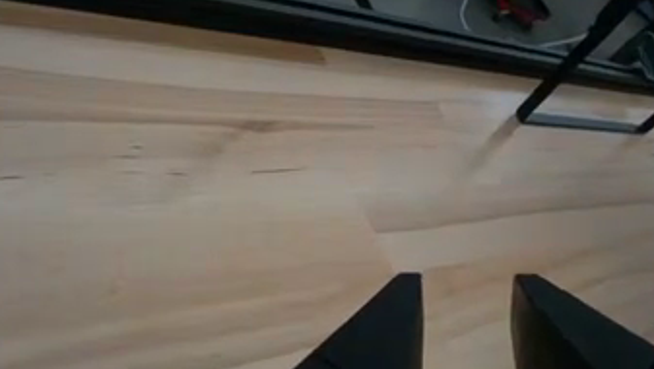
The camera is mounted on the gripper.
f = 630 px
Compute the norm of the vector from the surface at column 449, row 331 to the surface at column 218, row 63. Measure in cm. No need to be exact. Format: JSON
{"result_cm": 18}
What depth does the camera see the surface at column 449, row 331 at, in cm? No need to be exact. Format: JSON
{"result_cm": 29}
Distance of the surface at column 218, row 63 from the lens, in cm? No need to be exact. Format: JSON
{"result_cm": 33}
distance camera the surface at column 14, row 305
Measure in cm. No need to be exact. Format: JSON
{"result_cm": 21}
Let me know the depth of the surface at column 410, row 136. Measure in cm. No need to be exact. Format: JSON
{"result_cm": 37}
